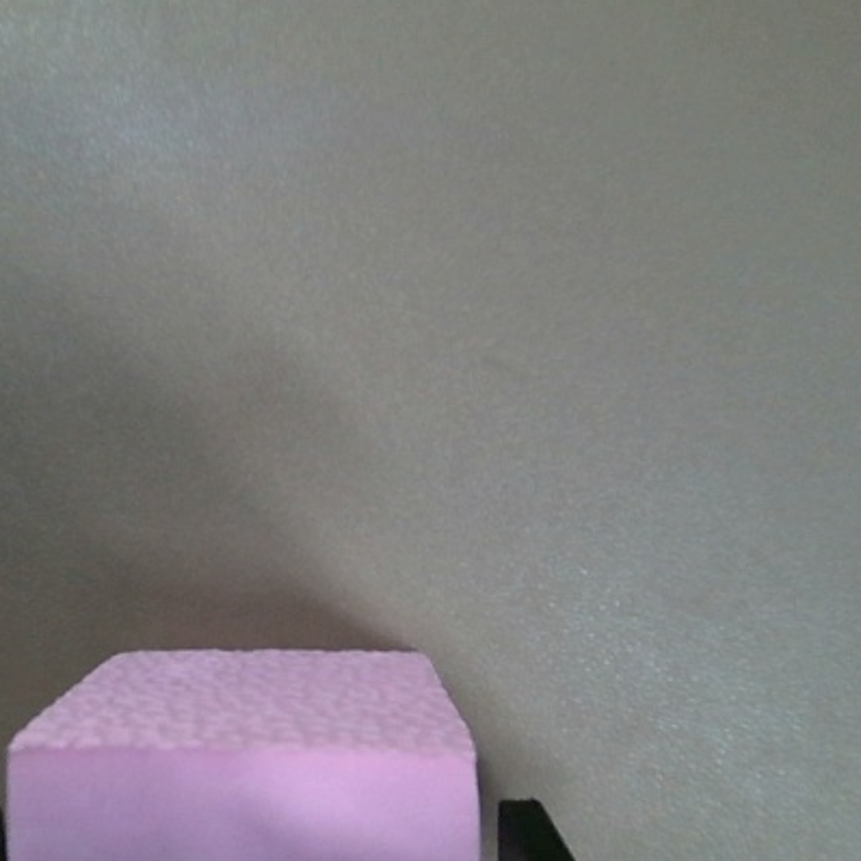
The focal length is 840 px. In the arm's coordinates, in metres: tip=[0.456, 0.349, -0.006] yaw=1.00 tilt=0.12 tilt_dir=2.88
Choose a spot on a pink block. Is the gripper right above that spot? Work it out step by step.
Pink block: at (245, 827)
Where the gripper would land: (255, 816)
Error right in the picture ≈ 0.004 m
Error up in the picture ≈ 0.019 m
Picture right, in the arm's axes = (cos(yaw), sin(yaw)) = (cos(1.00), sin(1.00)) = (0.540, 0.841)
Picture up, in the arm's axes = (-sin(yaw), cos(yaw)) = (-0.841, 0.540)
Move = error right * picture right + error up * picture up = 0.004 * (0.540, 0.841) + 0.019 * (-0.841, 0.540) = (-0.014, 0.014) m
Target = tip + move = (0.456, 0.349) + (-0.014, 0.014) = (0.442, 0.363) m
Distance to move = sqrt((-0.014)^2 + 0.014^2) = 0.01980 m
Lined up (within 0.02 m)? 0.01980 < 0.02, so yes
